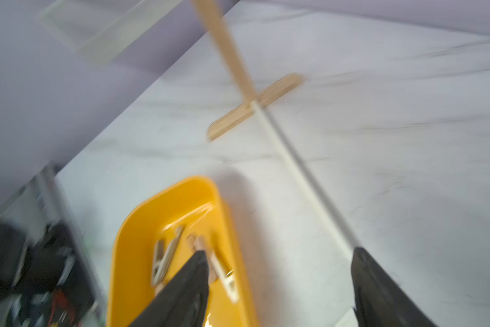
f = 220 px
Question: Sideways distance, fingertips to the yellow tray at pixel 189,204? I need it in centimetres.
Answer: Estimate: 14.8 cm left.

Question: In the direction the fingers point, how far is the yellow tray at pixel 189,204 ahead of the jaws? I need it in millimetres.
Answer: 213 mm forward.

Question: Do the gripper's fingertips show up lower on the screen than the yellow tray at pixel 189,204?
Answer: Yes.

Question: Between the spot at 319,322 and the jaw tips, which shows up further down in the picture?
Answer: The spot at 319,322 is further down in the picture.

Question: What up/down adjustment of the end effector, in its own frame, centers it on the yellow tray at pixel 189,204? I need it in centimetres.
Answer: It's 16.6 cm down.

